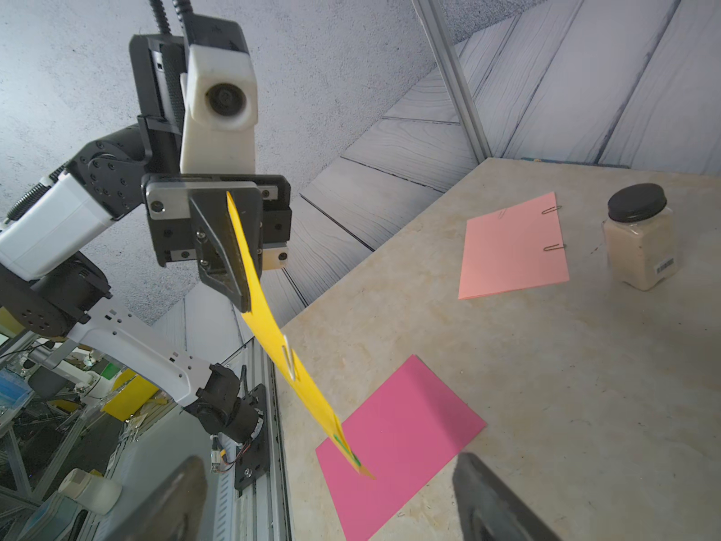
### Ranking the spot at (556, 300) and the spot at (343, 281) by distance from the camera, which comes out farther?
Given the spot at (556, 300) and the spot at (343, 281), the farther one from the lens is the spot at (343, 281).

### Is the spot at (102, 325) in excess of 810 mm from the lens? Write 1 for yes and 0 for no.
0

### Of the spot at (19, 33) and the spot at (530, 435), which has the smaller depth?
The spot at (19, 33) and the spot at (530, 435) differ in depth, and the closer of them is the spot at (530, 435).

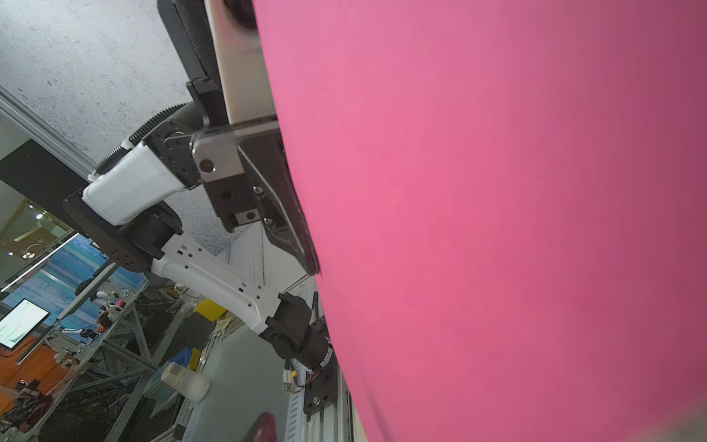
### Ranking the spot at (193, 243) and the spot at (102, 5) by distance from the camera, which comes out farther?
Given the spot at (193, 243) and the spot at (102, 5), the farther one from the lens is the spot at (102, 5).

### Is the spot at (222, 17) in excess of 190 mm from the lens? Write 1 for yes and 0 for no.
0

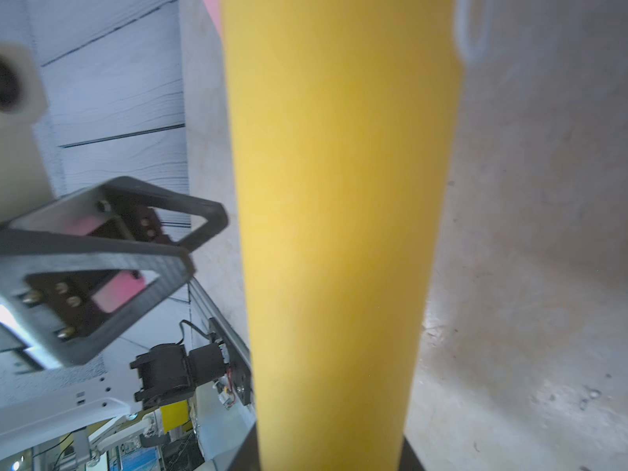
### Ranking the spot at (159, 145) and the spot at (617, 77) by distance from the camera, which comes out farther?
Given the spot at (159, 145) and the spot at (617, 77), the farther one from the lens is the spot at (159, 145).

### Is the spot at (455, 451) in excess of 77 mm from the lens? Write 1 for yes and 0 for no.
1

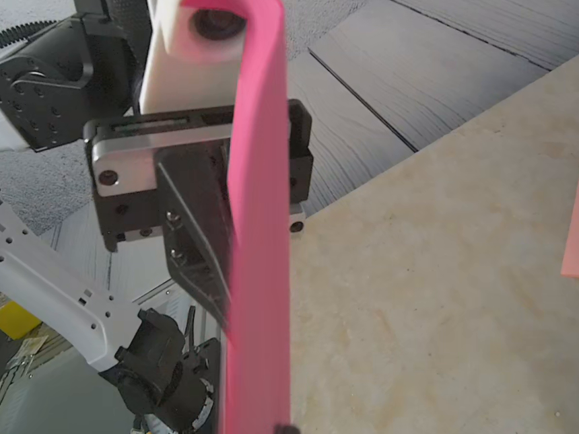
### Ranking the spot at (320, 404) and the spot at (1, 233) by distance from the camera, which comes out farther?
Given the spot at (320, 404) and the spot at (1, 233), the farther one from the lens is the spot at (320, 404).

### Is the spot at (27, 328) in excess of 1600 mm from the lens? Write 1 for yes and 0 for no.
0

